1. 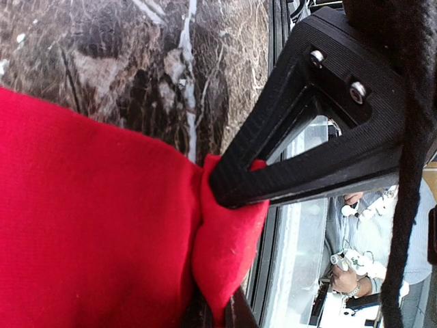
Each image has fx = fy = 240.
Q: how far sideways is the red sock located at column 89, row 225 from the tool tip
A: Left by 3.2 cm.
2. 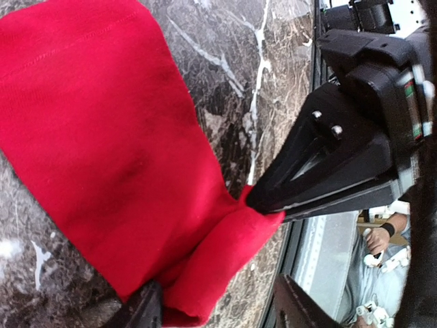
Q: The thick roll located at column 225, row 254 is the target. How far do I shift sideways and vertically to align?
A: Right by 0.4 cm, then up by 0.8 cm.
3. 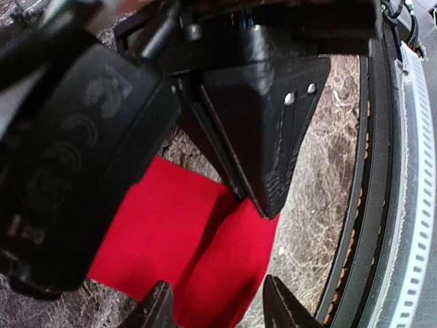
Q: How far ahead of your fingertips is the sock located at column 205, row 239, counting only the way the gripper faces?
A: About 3.5 cm.
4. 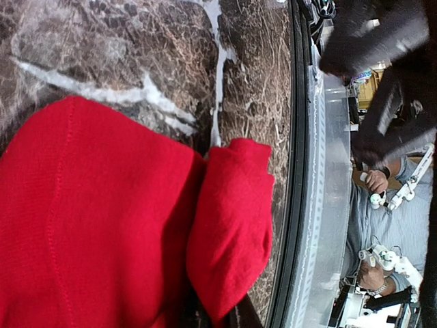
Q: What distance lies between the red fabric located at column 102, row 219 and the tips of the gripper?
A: About 5.9 cm.
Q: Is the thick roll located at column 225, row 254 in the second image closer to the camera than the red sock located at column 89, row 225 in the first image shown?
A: No.
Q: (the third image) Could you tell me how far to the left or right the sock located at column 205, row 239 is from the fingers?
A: Left by 0.6 cm.
